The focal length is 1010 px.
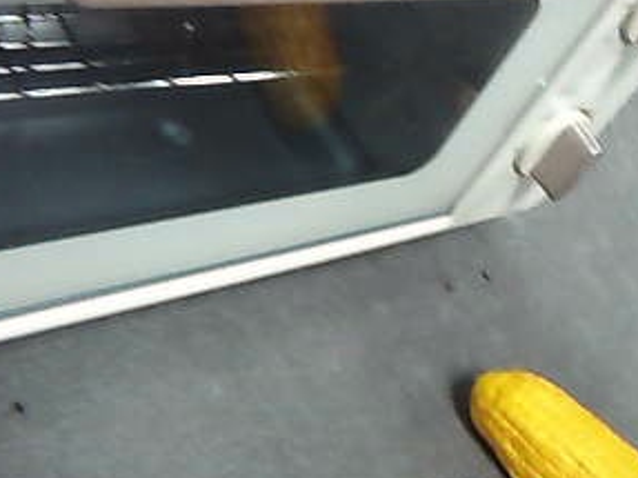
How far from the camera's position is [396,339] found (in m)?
0.413

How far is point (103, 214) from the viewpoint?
312 millimetres

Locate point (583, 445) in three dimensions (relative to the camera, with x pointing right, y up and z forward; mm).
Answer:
(99, -77, 365)

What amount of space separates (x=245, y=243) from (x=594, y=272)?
0.689ft

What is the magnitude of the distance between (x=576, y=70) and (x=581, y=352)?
14.1cm

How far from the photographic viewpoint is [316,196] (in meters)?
0.363

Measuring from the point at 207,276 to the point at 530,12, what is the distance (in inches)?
5.62

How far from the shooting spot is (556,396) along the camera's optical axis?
15.03 inches

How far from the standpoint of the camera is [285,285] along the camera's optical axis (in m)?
0.410

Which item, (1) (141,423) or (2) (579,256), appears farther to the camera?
(2) (579,256)

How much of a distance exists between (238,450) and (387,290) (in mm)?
109

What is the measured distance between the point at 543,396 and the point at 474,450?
0.117 ft

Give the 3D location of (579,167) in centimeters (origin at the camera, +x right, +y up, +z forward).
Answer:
(10.5, 2.9, 40.4)

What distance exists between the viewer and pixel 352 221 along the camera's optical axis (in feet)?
1.286

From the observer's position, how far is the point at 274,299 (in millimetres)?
403

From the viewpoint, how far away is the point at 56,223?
304 millimetres

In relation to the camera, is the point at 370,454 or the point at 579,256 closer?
the point at 370,454

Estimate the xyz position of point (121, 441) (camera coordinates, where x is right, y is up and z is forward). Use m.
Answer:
(-0.065, -0.067, 0.340)

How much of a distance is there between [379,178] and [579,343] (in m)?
0.143

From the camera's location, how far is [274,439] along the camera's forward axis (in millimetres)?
360
